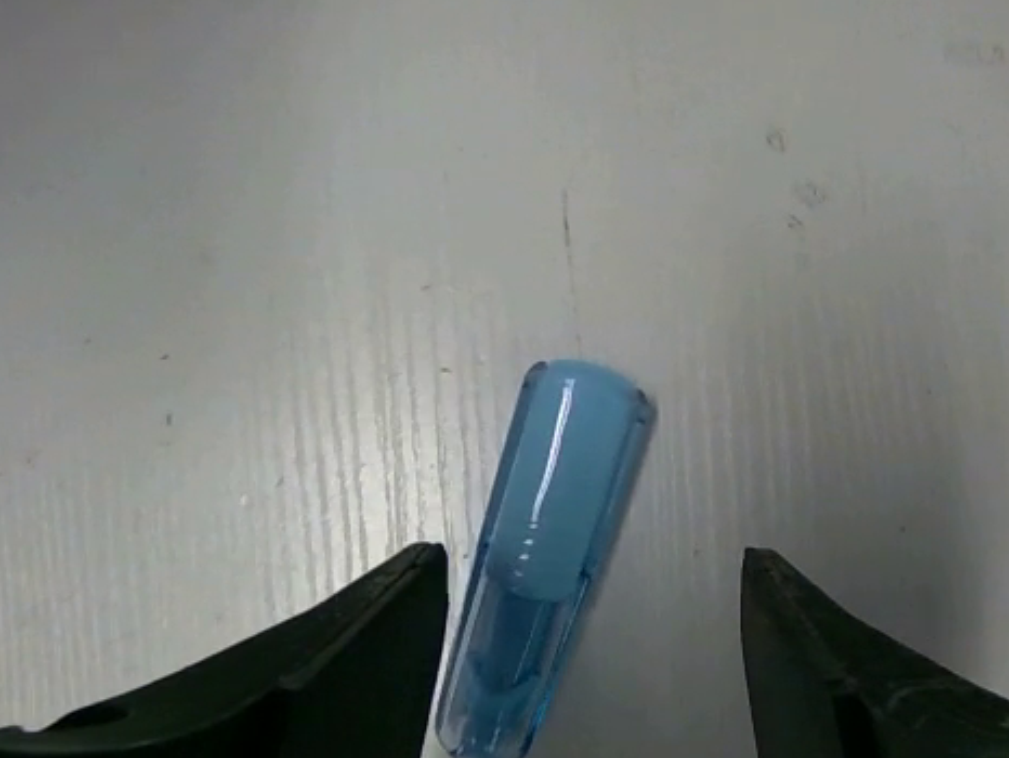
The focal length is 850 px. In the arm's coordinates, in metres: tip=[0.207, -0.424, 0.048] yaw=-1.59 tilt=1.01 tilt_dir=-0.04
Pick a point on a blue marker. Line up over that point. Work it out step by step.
Blue marker: pixel (581, 421)
Where the gripper would land: (592, 568)
Error right in the picture ~ -0.003 m
Error up in the picture ~ 0.030 m
Picture right, in the arm's axes = (cos(yaw), sin(yaw)) = (cos(-1.59), sin(-1.59)) = (-0.019, -1.000)
Picture up, in the arm's axes = (-sin(yaw), cos(yaw)) = (1.000, -0.019)
Move = error right * picture right + error up * picture up = -0.003 * (-0.019, -1.000) + 0.030 * (1.000, -0.019) = (0.030, 0.002) m
Target = tip + move = (0.207, -0.424) + (0.030, 0.002) = (0.237, -0.422) m
Distance to move = sqrt(0.030**2 + 0.002**2) = 0.030 m
Lined up before the move (within 0.02 m)? 0.030 >= 0.02, so no
